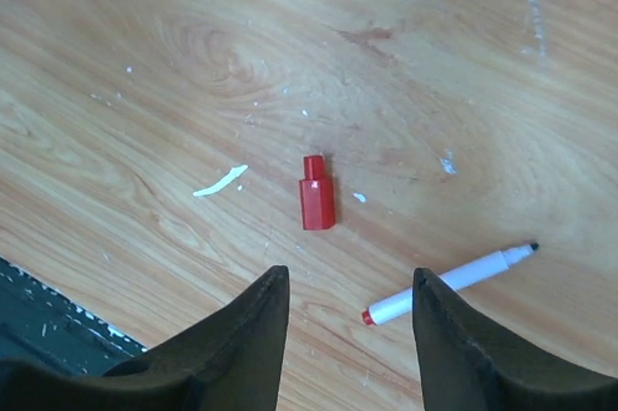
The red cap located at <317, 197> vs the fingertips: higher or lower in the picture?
higher
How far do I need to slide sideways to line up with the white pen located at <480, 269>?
right: 6.2 cm
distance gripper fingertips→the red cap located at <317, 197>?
about 7.6 cm
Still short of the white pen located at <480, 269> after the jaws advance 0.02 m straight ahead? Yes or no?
yes
